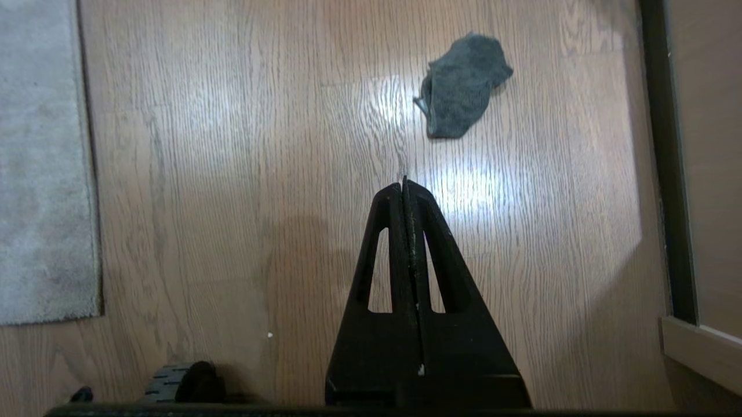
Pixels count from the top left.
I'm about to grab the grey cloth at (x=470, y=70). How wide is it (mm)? 108
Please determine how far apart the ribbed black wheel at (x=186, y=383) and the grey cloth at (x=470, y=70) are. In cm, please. 59.7
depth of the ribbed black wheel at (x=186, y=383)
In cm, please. 51.6
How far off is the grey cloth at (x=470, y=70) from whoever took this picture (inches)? 21.0
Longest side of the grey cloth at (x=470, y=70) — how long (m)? 0.162
